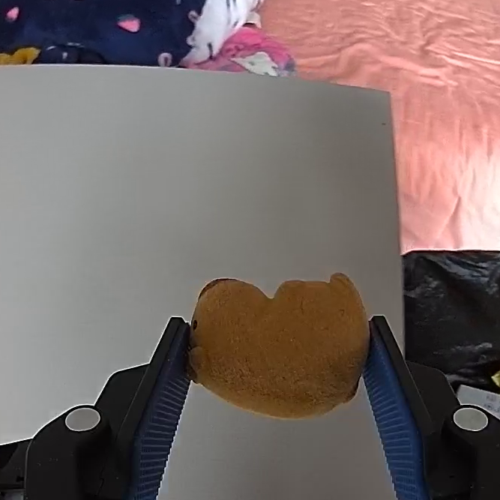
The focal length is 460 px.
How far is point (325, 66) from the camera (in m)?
0.803
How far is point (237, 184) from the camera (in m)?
0.258
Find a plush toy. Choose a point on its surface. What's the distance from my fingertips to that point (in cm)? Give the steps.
Where the fingertips would meet: at (278, 350), depth ≈ 13.1 cm
Plush toy: at (287, 354), depth ≈ 10.7 cm
Forward = object depth - fingertip depth = 10.7 - 13.1 = -2.4 cm
Right of the fingertips ≈ 0.2 cm
Down from the fingertips ≈ -0.5 cm
Total distance = √(forward² + right² + down²) = √((-2.4)² + 0.2² + (-0.5)²) = 2.5 cm
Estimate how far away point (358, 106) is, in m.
0.307
